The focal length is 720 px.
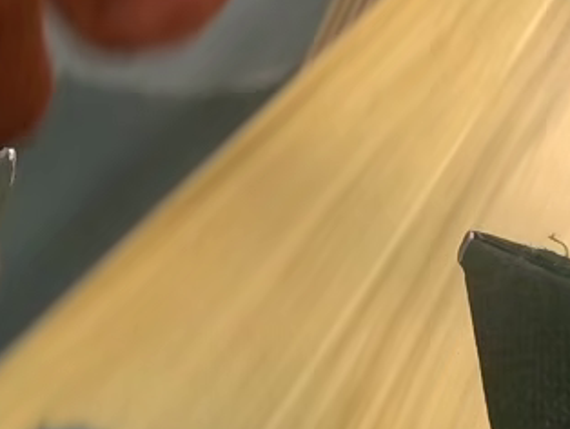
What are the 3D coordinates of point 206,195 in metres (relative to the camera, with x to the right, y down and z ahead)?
(-0.043, -0.010, 0.381)

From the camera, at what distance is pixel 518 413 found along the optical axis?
3.76 inches

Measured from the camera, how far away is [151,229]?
0.360 meters

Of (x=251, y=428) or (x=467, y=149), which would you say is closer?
(x=251, y=428)

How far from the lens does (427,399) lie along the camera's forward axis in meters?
0.325

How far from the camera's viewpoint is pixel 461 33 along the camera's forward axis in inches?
19.95

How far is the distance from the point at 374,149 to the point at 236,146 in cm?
8.0

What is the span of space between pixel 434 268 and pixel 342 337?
0.067 meters

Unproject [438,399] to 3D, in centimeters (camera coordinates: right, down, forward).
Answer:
(6.6, 8.1, 32.6)

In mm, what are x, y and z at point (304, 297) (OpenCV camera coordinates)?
(8, 40, 349)

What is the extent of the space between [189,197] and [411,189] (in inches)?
4.86

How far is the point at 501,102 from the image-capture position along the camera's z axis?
0.467m

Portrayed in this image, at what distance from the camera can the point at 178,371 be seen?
0.311 metres

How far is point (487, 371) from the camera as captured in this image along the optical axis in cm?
10.5

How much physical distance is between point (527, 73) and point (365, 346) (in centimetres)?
24.9

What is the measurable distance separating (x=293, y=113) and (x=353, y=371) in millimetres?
169

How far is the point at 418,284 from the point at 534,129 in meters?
0.152

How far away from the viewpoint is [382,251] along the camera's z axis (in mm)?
375

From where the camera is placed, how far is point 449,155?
0.429 m

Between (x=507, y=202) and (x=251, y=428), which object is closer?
(x=251, y=428)
